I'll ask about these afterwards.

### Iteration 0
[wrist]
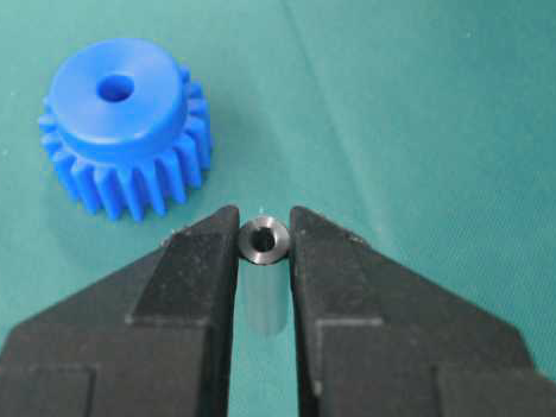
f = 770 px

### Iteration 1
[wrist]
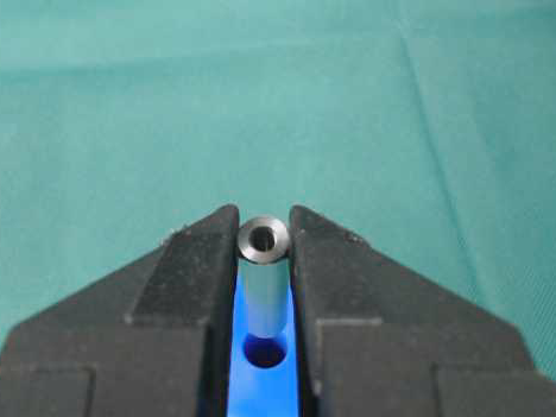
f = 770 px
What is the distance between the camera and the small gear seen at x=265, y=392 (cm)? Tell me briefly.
About 22.6 cm.
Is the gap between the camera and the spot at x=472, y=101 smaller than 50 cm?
Yes.
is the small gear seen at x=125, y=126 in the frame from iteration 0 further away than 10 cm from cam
Yes.
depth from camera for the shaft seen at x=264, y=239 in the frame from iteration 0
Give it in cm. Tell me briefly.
16.1 cm from the camera.
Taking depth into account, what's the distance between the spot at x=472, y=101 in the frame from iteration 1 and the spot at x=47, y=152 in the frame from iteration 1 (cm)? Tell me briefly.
Roughly 18.2 cm in a straight line.
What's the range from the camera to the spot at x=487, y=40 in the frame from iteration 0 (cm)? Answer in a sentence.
The depth is 34.9 cm.
